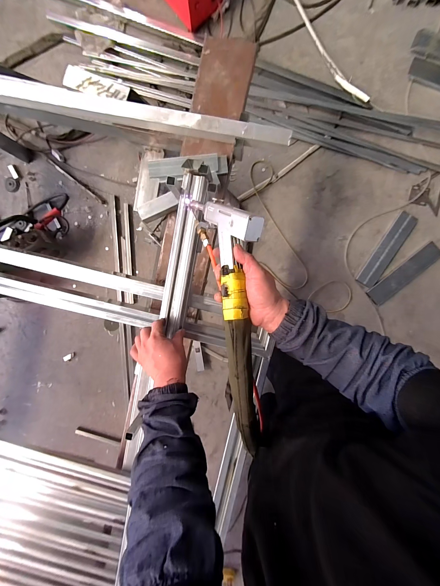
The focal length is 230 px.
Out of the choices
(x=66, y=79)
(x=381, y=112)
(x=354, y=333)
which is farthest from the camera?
(x=381, y=112)

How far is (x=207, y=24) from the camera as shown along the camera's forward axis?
1276 mm

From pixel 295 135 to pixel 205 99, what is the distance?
0.809m

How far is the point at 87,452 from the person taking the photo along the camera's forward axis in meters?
1.410

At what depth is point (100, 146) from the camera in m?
1.319

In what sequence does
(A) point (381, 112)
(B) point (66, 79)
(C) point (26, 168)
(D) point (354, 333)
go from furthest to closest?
(C) point (26, 168) → (A) point (381, 112) → (B) point (66, 79) → (D) point (354, 333)

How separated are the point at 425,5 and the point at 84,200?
207.4 centimetres

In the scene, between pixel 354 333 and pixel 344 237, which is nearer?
pixel 354 333

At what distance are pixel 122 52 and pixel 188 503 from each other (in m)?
1.929

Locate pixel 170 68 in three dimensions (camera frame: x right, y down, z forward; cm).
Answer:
(-27.0, -122.4, 127.3)

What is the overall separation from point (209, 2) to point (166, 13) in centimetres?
24.1

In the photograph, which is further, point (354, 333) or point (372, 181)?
point (372, 181)

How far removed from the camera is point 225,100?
65.3cm

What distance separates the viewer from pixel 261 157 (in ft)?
4.306

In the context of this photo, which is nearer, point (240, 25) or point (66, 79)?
point (66, 79)

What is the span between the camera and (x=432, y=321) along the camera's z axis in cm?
130.8

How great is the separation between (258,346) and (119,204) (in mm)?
1197

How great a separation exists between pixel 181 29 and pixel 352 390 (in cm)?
187.3

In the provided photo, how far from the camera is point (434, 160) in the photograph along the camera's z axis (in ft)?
4.197

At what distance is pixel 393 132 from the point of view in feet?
4.100

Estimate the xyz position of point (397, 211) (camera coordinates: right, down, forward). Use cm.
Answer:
(96.6, -44.7, 127.6)

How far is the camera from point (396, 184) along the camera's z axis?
4.167 ft

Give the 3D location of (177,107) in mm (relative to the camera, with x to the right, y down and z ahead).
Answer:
(-243, -1062, 1337)
